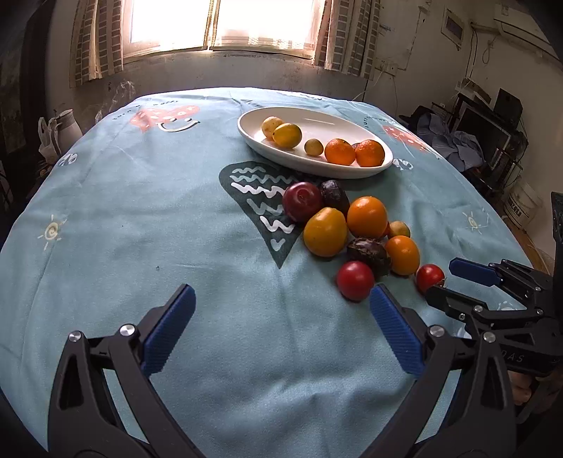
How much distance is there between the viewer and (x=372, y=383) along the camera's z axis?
105 mm

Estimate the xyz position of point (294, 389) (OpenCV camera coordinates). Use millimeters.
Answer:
(8, 102, 104)

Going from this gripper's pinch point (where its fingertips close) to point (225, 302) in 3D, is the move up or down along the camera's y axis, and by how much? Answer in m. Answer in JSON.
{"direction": "down", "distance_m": 0.021}

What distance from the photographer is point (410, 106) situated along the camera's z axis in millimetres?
1129

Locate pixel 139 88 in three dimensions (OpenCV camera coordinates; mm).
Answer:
(-741, -704, 783)

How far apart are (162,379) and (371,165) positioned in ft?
1.049

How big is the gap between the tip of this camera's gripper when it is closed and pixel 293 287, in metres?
0.033

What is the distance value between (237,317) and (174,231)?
9.5 centimetres

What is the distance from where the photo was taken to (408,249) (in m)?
0.170

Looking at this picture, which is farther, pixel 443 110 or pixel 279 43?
pixel 443 110

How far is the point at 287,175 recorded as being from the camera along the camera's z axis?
0.261 m

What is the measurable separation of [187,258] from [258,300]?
0.215 ft

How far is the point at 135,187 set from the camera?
0.203 metres

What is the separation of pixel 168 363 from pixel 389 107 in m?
1.533

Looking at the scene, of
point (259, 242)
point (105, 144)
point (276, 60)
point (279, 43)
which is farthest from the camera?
point (276, 60)

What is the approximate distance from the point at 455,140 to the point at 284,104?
1.146 metres

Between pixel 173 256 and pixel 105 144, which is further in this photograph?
pixel 105 144

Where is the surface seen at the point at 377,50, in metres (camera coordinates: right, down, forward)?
(0.558, -1.007, 0.865)

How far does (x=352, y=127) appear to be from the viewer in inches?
15.34

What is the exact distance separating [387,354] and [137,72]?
1.331 metres

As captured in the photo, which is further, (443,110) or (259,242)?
(443,110)

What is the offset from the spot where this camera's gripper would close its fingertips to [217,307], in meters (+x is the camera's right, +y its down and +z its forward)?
(-0.044, 0.024, 0.008)

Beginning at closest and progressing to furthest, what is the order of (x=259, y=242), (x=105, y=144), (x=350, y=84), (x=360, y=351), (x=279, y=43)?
(x=360, y=351) → (x=259, y=242) → (x=105, y=144) → (x=279, y=43) → (x=350, y=84)

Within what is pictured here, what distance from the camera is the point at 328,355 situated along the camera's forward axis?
0.405 feet

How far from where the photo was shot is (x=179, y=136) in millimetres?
294

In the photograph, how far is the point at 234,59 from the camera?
2.736 feet

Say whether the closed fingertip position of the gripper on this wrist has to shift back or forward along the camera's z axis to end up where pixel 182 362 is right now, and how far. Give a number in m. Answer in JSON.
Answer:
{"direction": "back", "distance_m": 0.025}
